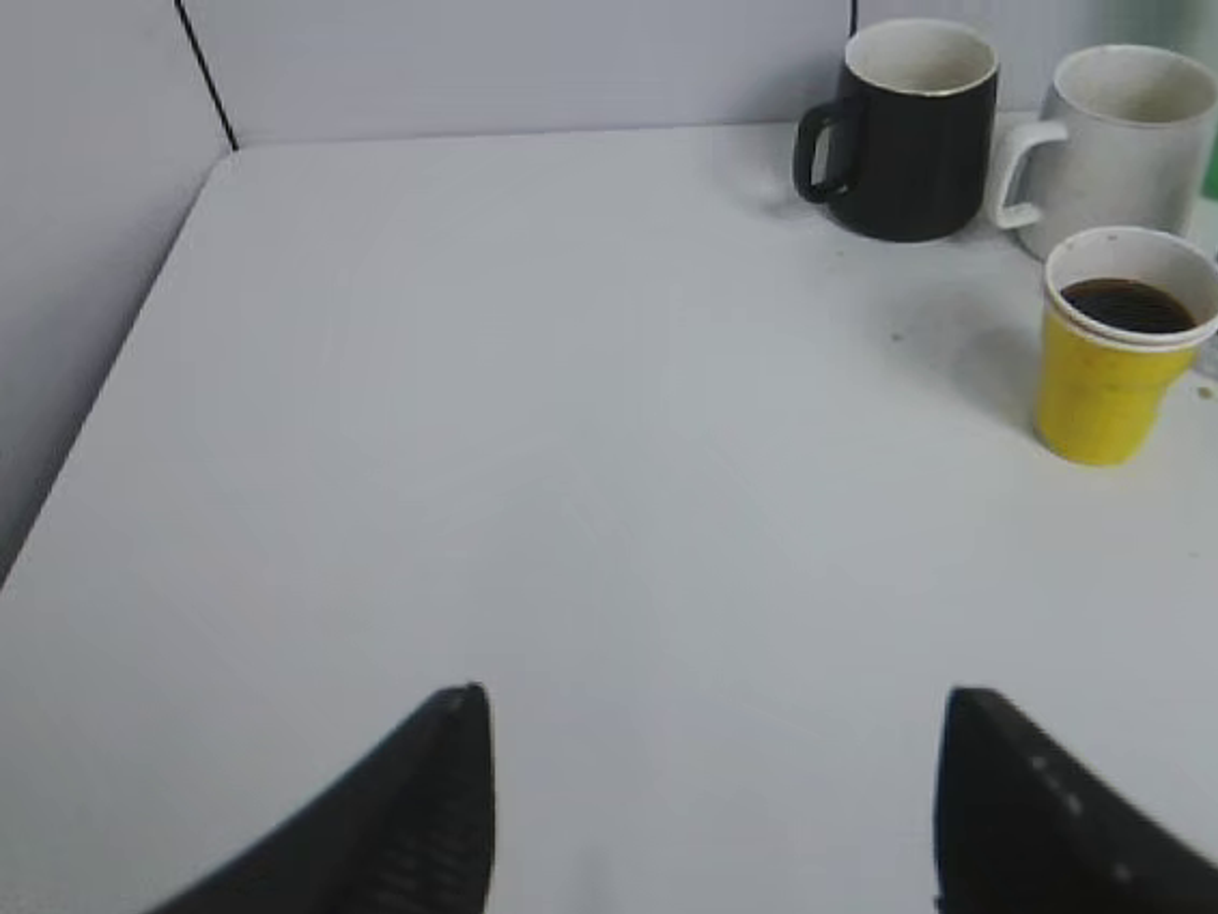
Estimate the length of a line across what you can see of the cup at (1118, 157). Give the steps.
Real span ~ 9.7 cm
Opposite edges: (1010, 132), (1200, 177)
Span in pixels = sqrt((1200 - 1010)**2 + (177 - 132)**2) = 195 px
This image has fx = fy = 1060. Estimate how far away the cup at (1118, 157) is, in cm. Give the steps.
Depth = focal length * real span / span in pixels = 1060 * 9.7 / 195 = 52.7 cm
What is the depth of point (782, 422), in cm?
49.4
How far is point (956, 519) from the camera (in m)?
0.452
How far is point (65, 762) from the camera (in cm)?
38.4
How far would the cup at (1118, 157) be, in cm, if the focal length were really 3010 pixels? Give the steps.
Depth = focal length * real span / span in pixels = 3010 * 9.7 / 195 = 149.7 cm
